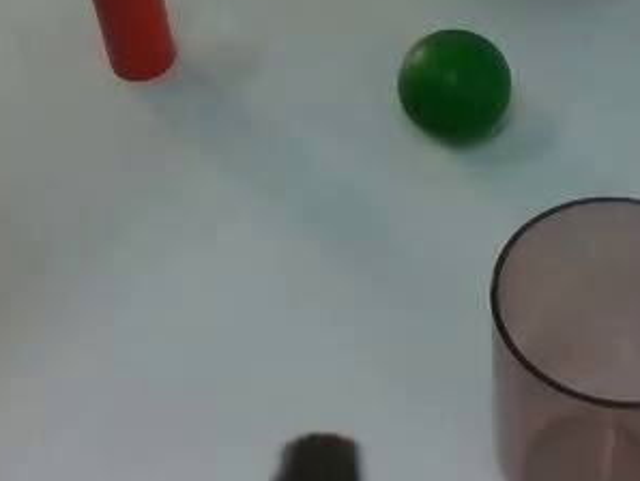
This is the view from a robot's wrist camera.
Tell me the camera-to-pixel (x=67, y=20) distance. It's roughly 58 cm from the lens.
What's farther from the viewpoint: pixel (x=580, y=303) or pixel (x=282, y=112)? That would be pixel (x=282, y=112).
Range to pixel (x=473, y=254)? Maybe 49 cm.
